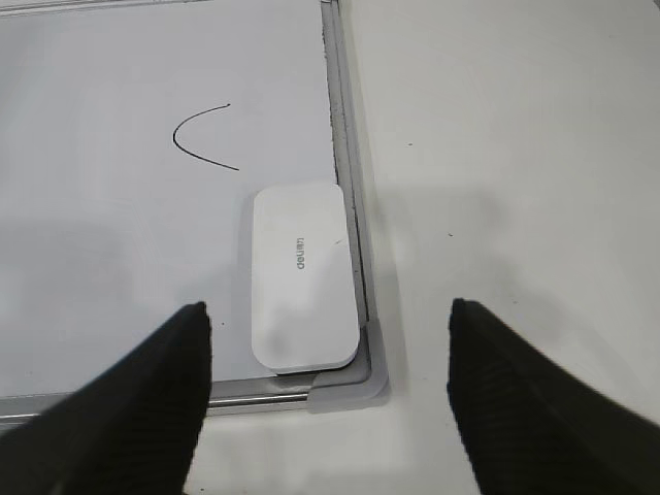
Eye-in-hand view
Input: open gripper how much for the white oblong block at (302, 276)? Roughly is fine.
Output: 66 millimeters
Input: Find the depth of the white oblong block at (302, 276). Roughly is fine.
Output: 315 millimeters
